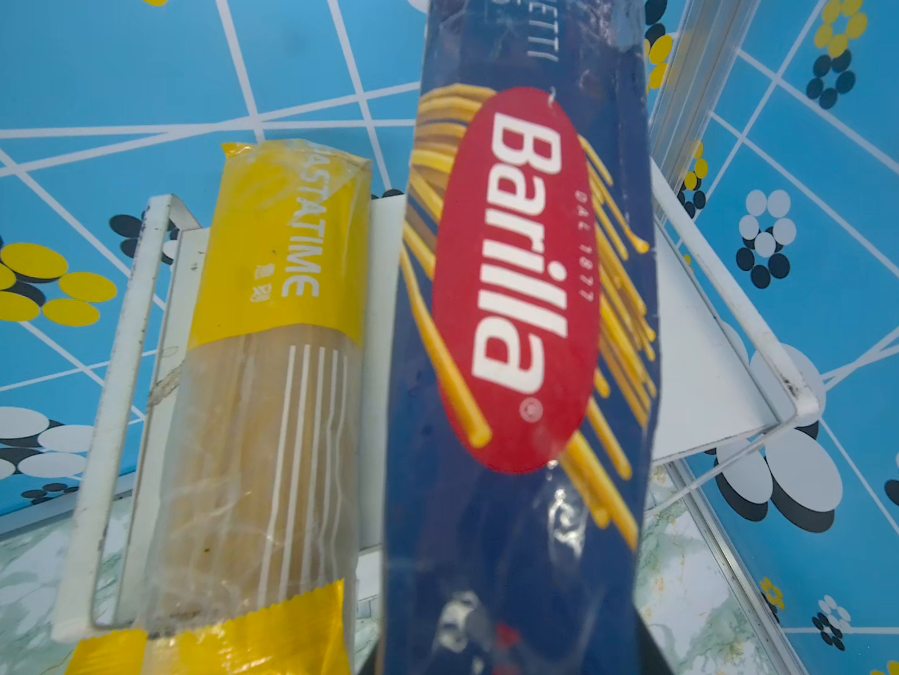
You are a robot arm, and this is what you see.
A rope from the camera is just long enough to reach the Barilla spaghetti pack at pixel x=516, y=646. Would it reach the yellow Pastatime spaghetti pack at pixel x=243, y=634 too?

no

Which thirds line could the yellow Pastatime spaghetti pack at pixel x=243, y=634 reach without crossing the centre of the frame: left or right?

left

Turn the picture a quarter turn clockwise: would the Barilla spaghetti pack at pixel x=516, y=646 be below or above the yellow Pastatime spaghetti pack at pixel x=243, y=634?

below

